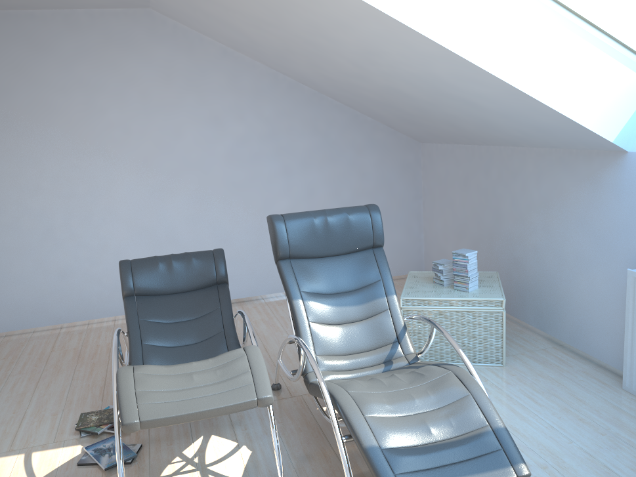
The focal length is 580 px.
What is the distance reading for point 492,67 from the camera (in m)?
3.28

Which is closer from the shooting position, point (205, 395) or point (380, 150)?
point (205, 395)

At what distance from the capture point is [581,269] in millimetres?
4184

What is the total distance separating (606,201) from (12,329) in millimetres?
5217

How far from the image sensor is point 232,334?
376 centimetres

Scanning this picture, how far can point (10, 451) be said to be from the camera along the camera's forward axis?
3.47m

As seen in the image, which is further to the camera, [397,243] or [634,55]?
[397,243]

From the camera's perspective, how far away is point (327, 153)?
20.0 ft

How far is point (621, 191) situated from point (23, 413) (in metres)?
4.21

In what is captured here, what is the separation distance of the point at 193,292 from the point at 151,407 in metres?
1.67

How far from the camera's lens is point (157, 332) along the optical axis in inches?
147

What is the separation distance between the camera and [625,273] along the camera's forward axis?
3.79 m

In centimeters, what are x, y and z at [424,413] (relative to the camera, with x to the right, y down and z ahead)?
(49, 80, 268)

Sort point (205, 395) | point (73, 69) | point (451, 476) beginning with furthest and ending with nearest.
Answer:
point (73, 69) > point (205, 395) > point (451, 476)

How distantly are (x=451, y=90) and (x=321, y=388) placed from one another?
7.38 ft

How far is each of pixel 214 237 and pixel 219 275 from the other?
6.16 ft

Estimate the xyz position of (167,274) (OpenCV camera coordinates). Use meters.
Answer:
(-1.05, 0.25, 4.05)

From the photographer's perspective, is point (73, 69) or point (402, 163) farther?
point (402, 163)

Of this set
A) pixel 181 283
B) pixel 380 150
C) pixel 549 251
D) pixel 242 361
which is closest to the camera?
pixel 242 361

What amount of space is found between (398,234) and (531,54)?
3.33 m

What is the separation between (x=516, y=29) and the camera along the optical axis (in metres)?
3.29

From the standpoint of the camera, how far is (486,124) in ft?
14.5

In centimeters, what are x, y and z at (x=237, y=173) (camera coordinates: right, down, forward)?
(-81, -66, 587)
